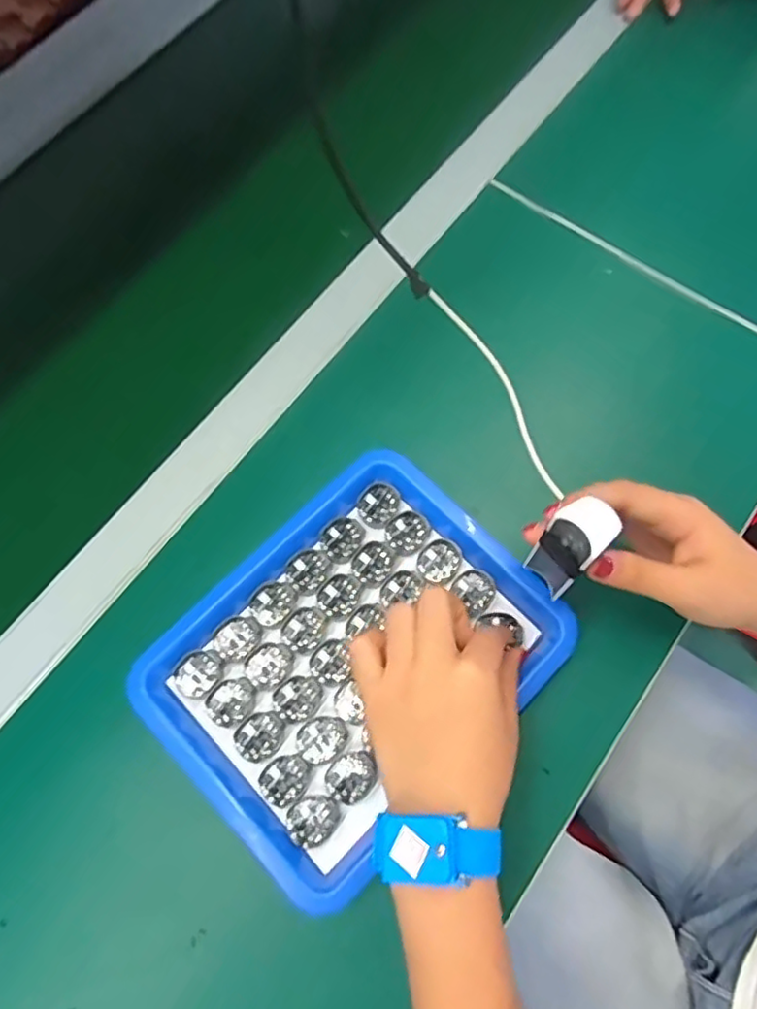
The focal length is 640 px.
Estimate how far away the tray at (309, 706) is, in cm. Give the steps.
Edge pixels: (489, 534), (215, 811)
Actual size ≈ 23.2 cm
Apparent size = √((489 - 215)² + (811 - 534)²) = 390 px
Distance from the camera = focal length · actual size / apparent size = 640 · 23.2 / 390 = 38.1 cm
